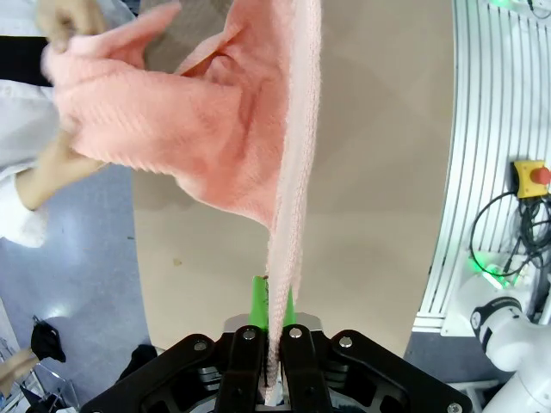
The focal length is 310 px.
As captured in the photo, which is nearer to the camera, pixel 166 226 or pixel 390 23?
pixel 390 23

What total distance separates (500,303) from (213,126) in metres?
0.64

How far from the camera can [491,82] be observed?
1.747 ft

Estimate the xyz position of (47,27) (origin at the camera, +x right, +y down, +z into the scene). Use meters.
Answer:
(-0.264, -0.215, 0.246)

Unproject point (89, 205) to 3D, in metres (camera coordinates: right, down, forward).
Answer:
(-1.140, -0.040, 1.702)

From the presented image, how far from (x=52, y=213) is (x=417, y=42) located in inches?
89.16

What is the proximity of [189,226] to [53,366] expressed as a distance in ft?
10.35

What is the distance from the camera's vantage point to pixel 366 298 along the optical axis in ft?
1.85

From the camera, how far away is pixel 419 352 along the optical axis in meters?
1.60

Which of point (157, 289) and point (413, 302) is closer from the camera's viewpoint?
point (413, 302)

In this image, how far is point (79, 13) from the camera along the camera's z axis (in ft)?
0.82

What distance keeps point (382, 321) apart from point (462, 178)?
35.5 centimetres

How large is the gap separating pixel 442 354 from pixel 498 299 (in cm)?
137.2

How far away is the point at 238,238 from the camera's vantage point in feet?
1.91

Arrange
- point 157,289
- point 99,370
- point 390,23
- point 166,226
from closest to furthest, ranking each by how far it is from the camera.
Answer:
point 390,23, point 166,226, point 157,289, point 99,370

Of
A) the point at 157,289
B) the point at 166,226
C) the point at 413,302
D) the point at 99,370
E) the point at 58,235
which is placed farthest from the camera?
the point at 99,370

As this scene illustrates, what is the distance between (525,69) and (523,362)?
2.055ft

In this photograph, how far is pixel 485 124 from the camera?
56.1 centimetres

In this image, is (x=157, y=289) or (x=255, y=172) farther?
(x=157, y=289)

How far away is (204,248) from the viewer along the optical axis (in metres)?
0.60

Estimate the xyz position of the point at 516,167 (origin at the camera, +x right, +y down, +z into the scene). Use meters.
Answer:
(0.535, -0.098, 0.540)

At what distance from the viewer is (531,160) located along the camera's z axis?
52.2 cm

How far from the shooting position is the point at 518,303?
20.13 inches
